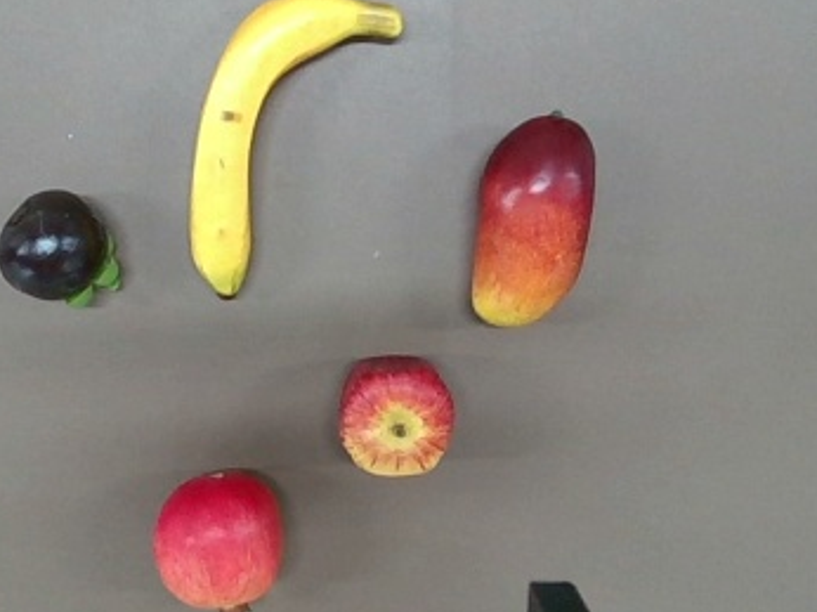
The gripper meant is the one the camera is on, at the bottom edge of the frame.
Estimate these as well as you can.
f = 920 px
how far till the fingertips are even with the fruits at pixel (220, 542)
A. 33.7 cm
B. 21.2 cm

A

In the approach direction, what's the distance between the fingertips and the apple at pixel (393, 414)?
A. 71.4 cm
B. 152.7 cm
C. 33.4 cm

C

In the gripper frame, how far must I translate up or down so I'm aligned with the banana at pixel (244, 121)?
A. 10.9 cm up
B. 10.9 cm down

A

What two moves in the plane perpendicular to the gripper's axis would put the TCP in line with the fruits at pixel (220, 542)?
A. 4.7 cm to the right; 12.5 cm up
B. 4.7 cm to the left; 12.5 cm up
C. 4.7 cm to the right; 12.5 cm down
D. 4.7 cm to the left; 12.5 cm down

D

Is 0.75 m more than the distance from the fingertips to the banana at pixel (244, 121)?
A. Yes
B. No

A

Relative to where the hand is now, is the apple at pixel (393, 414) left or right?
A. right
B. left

A

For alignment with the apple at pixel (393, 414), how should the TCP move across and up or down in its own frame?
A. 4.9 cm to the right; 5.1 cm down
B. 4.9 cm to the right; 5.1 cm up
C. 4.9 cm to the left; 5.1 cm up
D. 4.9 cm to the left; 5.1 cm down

A

